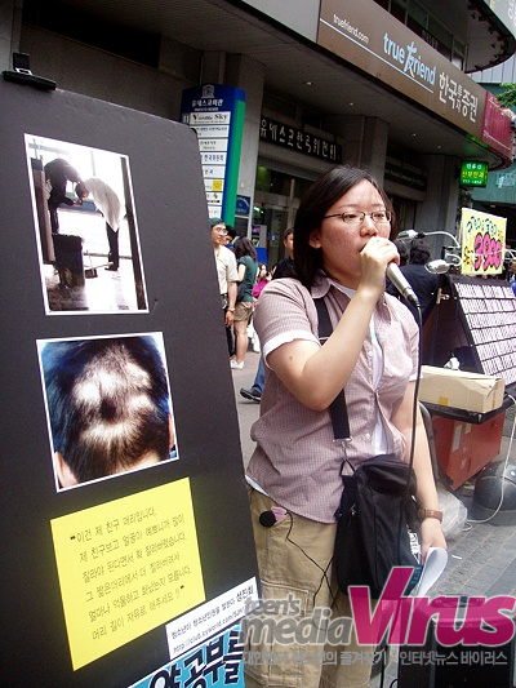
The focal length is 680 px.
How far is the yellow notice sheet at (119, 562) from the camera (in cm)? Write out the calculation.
Opposite edges: (186, 477), (73, 670)
True size ≈ 42.2 cm
Size in pixels = √((186 - 73)² + (670 - 477)²) = 224 px
Distance = focal length × true size / size in pixels = 680 × 42.2 / 224 = 128.1 cm
